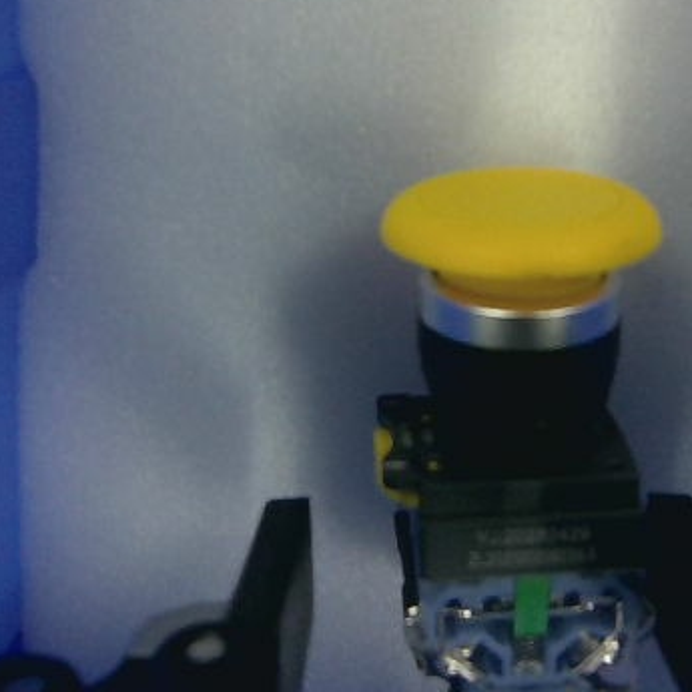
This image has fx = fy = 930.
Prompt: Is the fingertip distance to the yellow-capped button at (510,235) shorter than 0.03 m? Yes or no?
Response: No

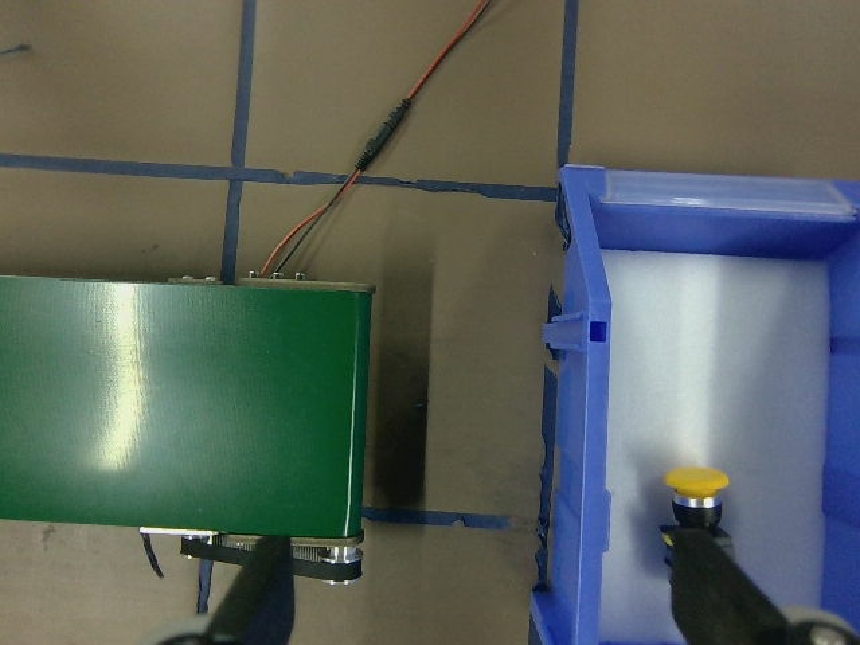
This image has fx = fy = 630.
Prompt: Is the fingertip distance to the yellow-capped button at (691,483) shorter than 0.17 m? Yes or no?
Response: No

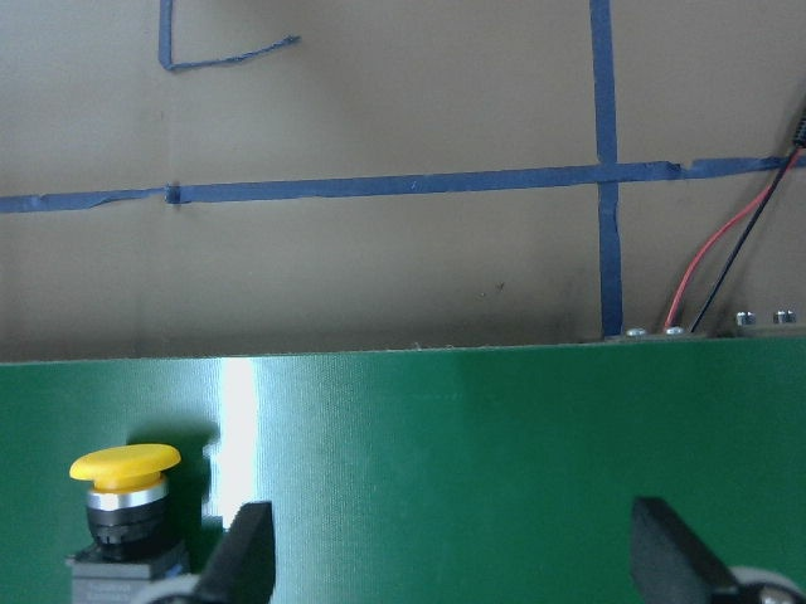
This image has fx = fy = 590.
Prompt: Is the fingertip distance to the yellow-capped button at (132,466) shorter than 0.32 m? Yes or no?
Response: Yes

